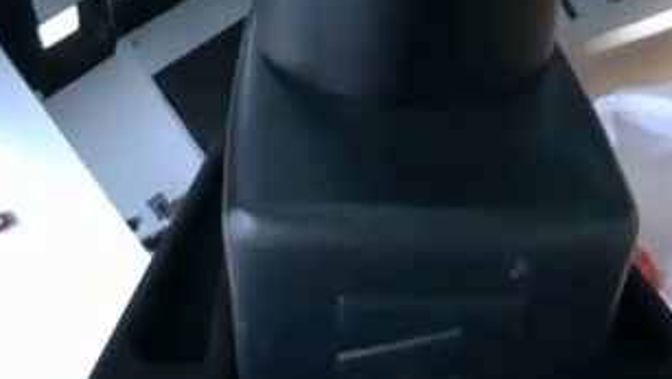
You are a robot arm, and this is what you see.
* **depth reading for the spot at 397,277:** 6.3 centimetres
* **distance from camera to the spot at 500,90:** 7.2 centimetres
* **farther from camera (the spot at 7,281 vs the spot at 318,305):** the spot at 7,281
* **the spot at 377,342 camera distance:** 6.7 centimetres
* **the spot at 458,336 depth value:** 6.6 centimetres
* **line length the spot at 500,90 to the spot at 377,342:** 2.8 centimetres
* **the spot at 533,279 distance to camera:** 6.3 centimetres
